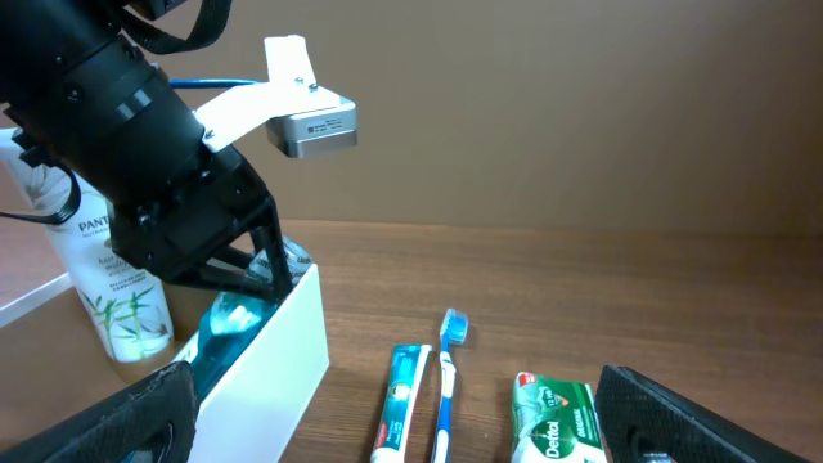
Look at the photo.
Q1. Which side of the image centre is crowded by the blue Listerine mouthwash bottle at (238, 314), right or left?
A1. left

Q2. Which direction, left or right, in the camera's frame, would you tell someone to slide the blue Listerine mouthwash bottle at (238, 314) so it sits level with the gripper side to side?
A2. right

